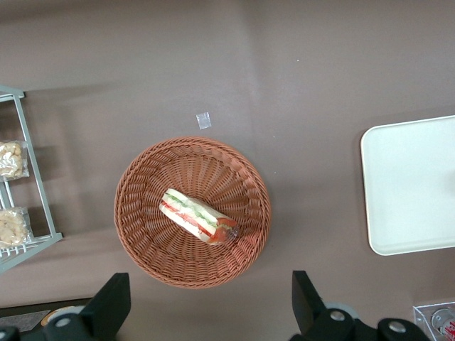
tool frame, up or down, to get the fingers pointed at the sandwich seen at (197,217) down
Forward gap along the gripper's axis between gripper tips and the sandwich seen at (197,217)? 12.1 in
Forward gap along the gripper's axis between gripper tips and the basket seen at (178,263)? 14.8 in
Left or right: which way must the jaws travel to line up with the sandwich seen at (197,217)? left
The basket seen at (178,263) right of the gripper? no
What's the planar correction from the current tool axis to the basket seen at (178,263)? left by 3.6 in, then down by 7.7 in
